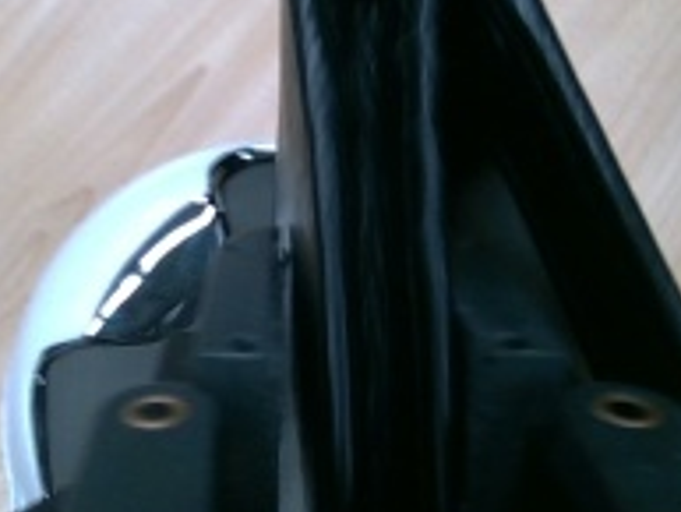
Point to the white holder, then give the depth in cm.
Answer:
[51,354], 17.0 cm

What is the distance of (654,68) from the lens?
33.3cm

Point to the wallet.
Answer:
(386,90)

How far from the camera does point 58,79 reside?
319 mm

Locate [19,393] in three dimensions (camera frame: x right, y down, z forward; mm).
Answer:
(-76, 32, 174)

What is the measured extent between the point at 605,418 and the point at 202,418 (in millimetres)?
37

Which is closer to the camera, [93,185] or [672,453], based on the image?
[672,453]

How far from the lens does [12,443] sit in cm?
17.4

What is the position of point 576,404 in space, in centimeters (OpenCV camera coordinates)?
(2.2, 1.4, 7.5)

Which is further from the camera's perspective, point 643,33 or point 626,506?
point 643,33

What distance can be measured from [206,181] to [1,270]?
15.0cm

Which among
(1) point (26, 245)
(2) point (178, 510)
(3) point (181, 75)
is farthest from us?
(3) point (181, 75)

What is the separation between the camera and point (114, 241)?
17.9 centimetres

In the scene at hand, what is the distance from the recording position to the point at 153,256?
0.573 ft

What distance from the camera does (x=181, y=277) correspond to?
0.175 metres

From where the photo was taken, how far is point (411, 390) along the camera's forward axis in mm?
80

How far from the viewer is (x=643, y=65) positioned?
0.334 m
